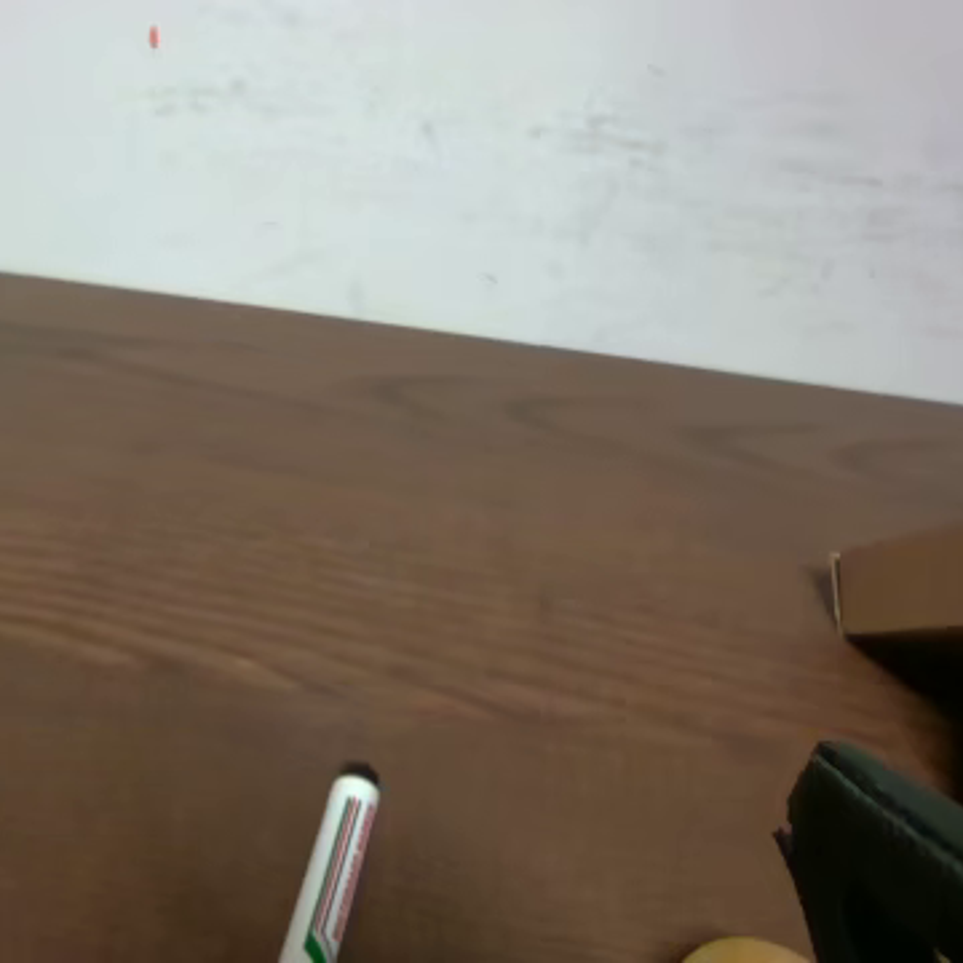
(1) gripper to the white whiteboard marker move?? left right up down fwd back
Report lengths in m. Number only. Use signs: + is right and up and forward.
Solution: (-0.006, -0.134, 0.128)
